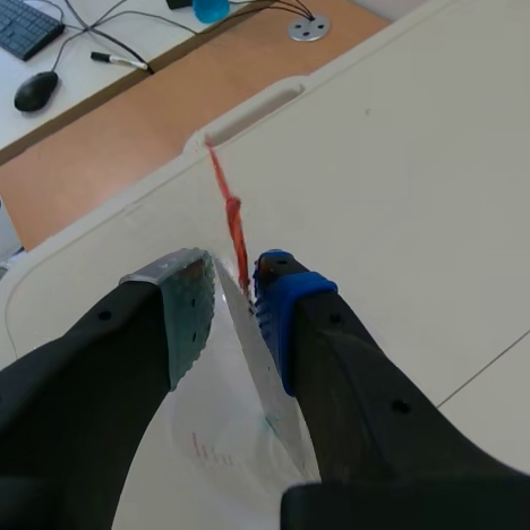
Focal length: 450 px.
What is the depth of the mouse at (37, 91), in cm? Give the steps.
Actual size ≈ 5.7 cm
Edge pixels: (22, 83), (49, 98)
Size in pixels = √((49 - 22)² + (98 - 83)²) = 31 px
Distance = focal length × actual size / size in pixels = 450 × 5.7 / 31 = 82.7 cm
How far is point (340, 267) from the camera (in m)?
0.299
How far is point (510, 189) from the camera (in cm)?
30.5
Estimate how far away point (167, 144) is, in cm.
71.6
